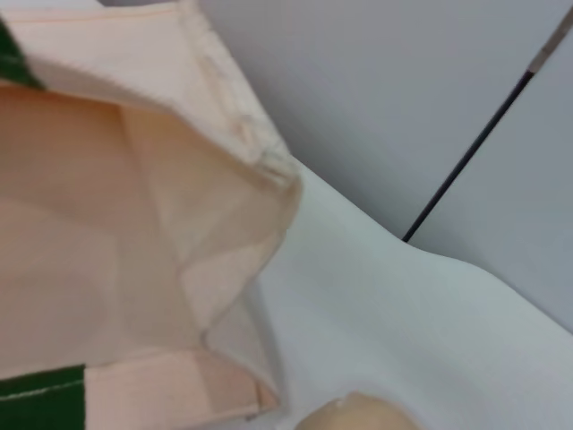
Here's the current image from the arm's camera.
what depth is pixel [389, 322] at
A. 27.4 centimeters B. 15.9 centimeters C. 47.2 centimeters D. 81.3 centimeters
Answer:
A.
pixel [311, 303] further from lens than pixel [410, 204]
A. Yes B. No
Answer:
B.
Looking at this photo, what's the depth of pixel [361, 41]?
A. 29.4 centimeters B. 58.7 centimeters
Answer:
A.
I want to know how far pixel [409, 113] is from the camera.
A. 29.8 centimeters B. 43.9 centimeters
Answer:
A.
